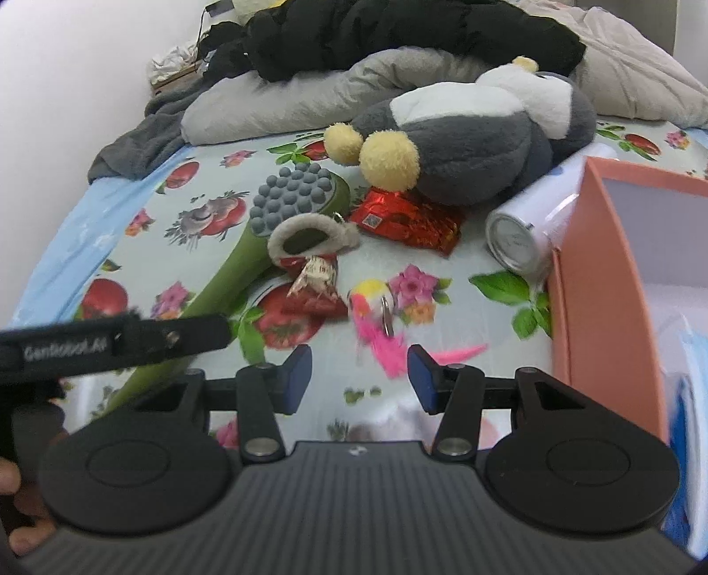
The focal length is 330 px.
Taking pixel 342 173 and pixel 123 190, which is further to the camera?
pixel 123 190

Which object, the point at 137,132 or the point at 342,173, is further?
the point at 137,132

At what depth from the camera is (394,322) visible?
0.253 meters

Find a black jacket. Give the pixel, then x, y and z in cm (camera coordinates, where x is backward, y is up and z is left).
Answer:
(398, 31), at (-39.3, 36.1, -5.9)

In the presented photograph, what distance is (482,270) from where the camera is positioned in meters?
0.268

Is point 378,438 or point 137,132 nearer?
point 378,438

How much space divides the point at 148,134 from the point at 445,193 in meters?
0.732

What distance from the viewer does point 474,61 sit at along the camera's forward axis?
1.246ft

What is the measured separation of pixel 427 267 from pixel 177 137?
59.2 centimetres

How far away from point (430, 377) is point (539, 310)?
185 mm

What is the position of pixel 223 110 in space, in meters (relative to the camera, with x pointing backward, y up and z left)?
(-0.519, 0.300, 0.251)

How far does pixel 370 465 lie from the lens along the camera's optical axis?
0.051 metres

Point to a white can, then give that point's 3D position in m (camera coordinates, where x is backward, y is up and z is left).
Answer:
(531, 220), at (-0.220, 0.039, -0.129)

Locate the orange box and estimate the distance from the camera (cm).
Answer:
(593, 274), 15.1 cm

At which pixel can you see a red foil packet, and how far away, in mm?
(407, 217), 306 mm

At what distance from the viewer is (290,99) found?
0.479 meters

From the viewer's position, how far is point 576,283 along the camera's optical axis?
17.9 cm

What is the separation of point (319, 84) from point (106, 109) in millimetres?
1329

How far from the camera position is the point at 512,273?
10.28 inches

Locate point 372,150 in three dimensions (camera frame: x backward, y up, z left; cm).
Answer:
(-23.7, 9.3, -1.0)

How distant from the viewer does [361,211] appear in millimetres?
322

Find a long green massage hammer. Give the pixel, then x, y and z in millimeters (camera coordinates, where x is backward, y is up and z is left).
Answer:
(265, 230), at (-297, 39, 87)
